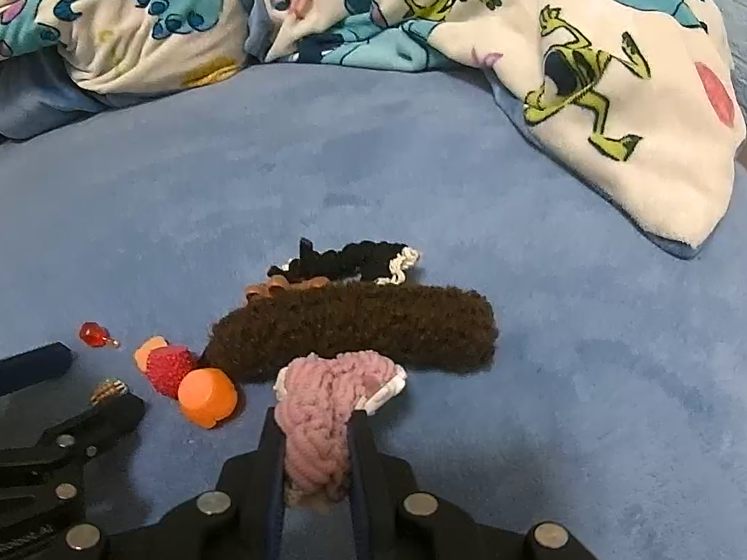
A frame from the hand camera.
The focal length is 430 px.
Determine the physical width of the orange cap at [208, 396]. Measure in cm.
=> 2.5
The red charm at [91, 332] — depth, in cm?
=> 22.1
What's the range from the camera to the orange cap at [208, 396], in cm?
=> 17.2
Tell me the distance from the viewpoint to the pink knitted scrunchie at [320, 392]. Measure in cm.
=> 12.7
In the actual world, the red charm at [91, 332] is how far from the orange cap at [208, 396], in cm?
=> 9.9
